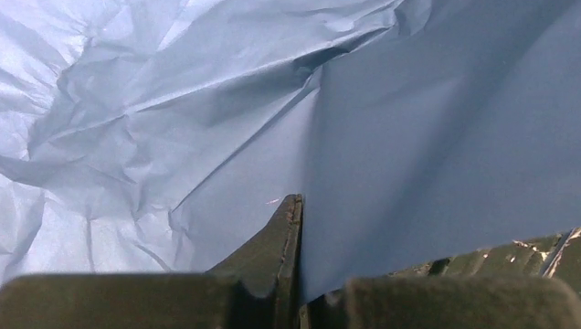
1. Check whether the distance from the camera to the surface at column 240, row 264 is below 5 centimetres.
no
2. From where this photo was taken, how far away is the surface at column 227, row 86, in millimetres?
Close to 190 millimetres.
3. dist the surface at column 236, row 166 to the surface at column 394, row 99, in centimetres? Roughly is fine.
I'd say 8 centimetres.
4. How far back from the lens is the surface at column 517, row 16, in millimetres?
The surface at column 517, row 16 sits about 145 millimetres away.
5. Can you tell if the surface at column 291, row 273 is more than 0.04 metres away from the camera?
yes
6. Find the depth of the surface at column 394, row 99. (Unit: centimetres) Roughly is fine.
I'd say 17 centimetres.
